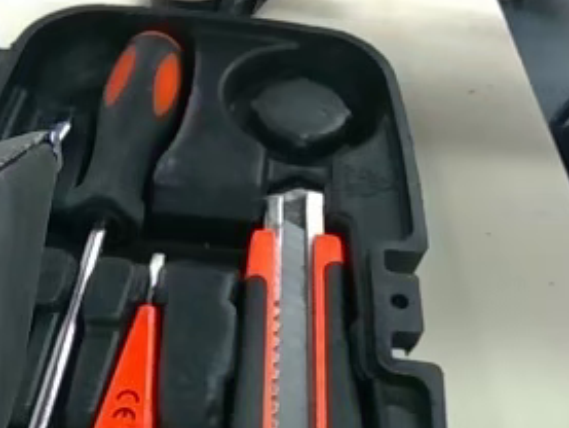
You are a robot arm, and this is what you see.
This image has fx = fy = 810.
1. am i right that pixel (204, 340) is further from camera than pixel (132, 13)
Nope
2. How far is pixel (315, 260) away from pixel (126, 408)?
72 millimetres
3. How far off is pixel (79, 412) from whoever took this picture?
215 millimetres
